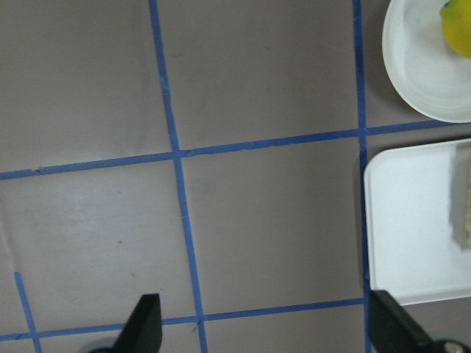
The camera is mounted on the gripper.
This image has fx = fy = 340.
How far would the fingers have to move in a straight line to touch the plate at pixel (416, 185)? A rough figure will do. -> around 37 centimetres
